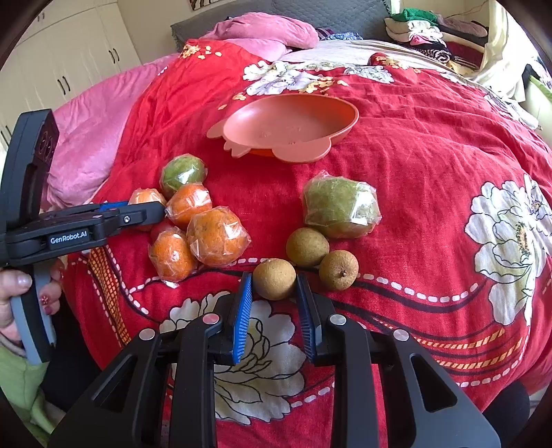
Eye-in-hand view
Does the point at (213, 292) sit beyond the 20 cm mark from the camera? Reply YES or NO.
NO.
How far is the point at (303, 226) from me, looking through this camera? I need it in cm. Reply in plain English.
The point at (303, 226) is at a depth of 14.8 cm.
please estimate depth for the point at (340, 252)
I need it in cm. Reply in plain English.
Along the camera's viewing axis, the point at (340, 252) is 11.6 cm out.
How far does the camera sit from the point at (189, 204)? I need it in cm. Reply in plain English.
The camera sees the point at (189, 204) at a depth of 15.8 cm.
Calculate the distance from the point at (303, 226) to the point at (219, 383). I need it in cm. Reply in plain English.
The point at (303, 226) and the point at (219, 383) sit about 11.7 cm from each other.
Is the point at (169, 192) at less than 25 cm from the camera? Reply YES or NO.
YES.
